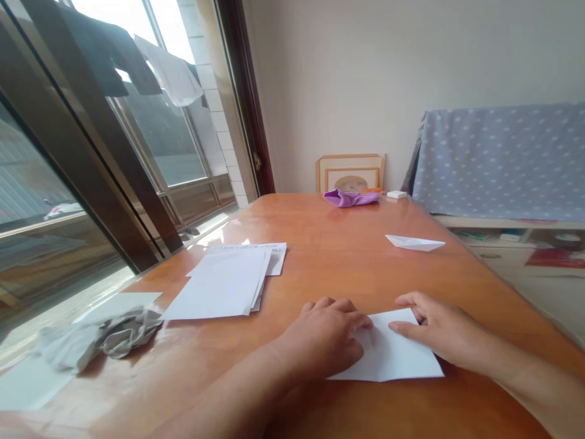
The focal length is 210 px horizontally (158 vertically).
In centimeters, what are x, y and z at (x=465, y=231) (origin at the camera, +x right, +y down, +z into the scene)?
(120.8, 11.0, 134.3)

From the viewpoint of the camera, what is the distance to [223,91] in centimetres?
117.8

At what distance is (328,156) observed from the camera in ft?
4.868

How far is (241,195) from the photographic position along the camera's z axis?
5.150 ft

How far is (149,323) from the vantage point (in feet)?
1.219

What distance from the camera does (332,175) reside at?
1523 millimetres

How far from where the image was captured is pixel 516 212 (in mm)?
1213

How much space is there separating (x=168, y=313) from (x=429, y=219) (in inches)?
32.37

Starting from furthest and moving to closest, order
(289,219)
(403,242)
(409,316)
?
1. (289,219)
2. (403,242)
3. (409,316)

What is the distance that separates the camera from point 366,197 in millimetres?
924

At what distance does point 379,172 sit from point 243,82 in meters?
1.063

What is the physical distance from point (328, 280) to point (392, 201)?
0.744 meters

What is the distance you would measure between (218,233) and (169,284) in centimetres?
255.7

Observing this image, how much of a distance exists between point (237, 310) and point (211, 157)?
11.144 ft

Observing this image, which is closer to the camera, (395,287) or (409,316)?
(409,316)

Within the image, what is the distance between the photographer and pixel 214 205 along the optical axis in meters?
3.611

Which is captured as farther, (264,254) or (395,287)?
(264,254)

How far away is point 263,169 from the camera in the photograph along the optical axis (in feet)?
4.640

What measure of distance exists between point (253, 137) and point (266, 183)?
0.375 metres

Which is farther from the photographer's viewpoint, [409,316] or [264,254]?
[264,254]

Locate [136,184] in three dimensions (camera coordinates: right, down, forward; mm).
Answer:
(-439, -131, 645)

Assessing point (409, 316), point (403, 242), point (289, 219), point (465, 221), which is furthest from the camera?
point (465, 221)

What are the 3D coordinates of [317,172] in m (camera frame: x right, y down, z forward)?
(0.192, -0.459, 1.557)
